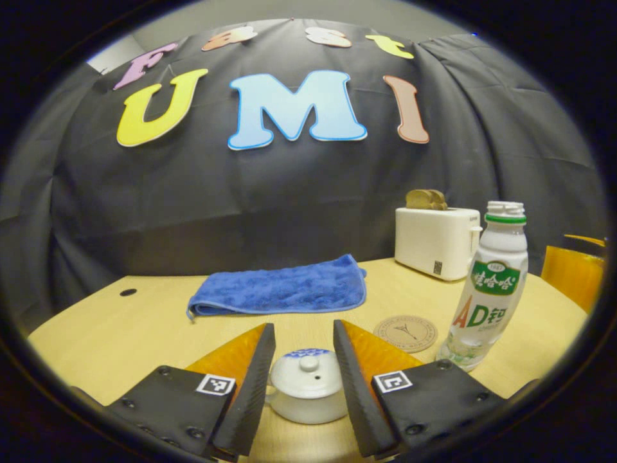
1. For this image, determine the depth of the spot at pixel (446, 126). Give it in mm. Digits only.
545
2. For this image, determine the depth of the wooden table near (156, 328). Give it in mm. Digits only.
266
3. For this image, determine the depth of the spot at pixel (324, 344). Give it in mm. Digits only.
257
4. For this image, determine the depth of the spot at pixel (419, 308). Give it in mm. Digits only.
314
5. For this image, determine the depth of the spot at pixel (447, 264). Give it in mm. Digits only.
383
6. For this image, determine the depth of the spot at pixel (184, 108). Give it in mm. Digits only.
443
